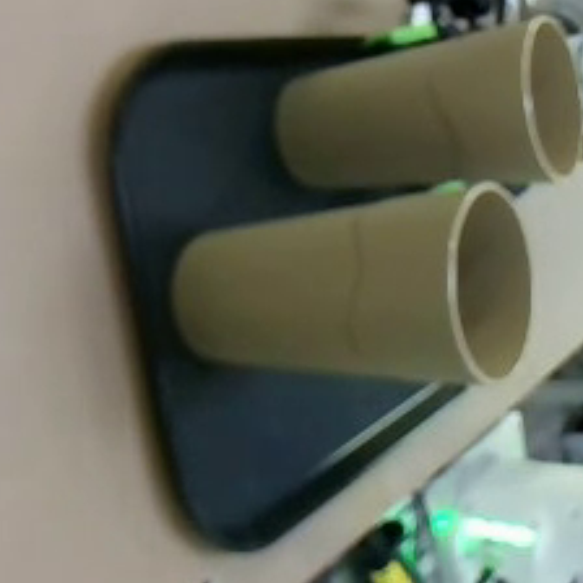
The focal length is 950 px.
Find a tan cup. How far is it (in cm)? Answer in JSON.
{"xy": [407, 287], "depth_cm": 37.1}
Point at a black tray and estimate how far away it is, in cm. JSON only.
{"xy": [264, 443], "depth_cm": 50.5}
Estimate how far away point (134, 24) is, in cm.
43.8
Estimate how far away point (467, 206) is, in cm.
38.0
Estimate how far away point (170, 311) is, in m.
0.446
